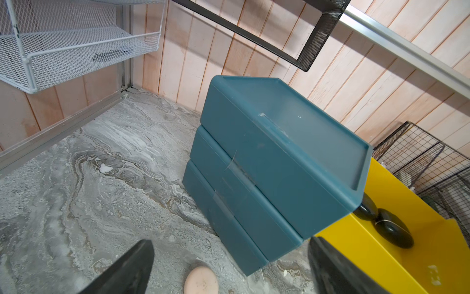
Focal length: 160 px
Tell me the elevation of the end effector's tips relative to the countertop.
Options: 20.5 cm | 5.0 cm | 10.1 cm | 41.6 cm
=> 20.5 cm
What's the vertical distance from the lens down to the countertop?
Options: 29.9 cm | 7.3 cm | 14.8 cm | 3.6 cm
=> 29.9 cm
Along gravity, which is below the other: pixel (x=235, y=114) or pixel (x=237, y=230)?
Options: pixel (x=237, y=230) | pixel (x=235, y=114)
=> pixel (x=237, y=230)
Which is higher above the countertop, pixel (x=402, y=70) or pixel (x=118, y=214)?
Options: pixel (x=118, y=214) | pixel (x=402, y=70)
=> pixel (x=402, y=70)
